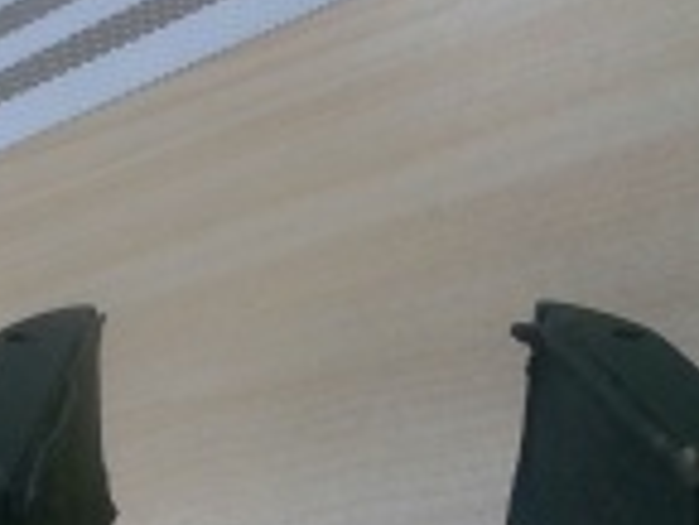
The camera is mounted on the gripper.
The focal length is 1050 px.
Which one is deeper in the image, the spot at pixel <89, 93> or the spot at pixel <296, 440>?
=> the spot at pixel <89, 93>
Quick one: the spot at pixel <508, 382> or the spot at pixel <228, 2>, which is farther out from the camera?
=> the spot at pixel <228, 2>
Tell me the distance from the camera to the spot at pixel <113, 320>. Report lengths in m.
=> 0.193 m
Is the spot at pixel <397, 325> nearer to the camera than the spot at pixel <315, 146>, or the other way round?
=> the spot at pixel <397, 325>
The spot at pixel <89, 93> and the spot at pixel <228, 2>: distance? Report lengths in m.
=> 0.037 m
